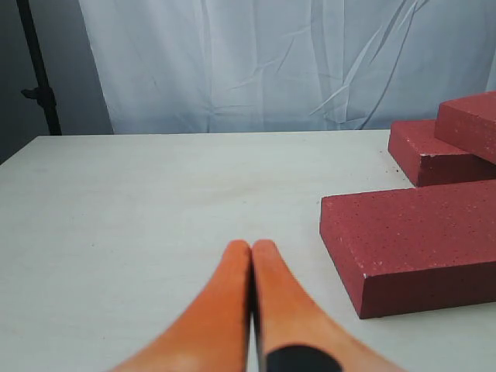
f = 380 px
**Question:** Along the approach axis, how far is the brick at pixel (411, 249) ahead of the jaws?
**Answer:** The forward distance from the fingertips along the gripper's axis to the brick at pixel (411, 249) is 18.3 centimeters.

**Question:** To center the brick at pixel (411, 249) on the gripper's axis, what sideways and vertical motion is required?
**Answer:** The alignment correction needed for the brick at pixel (411, 249) in the end effector's frame is 13.9 centimeters right and 10.9 centimeters down.

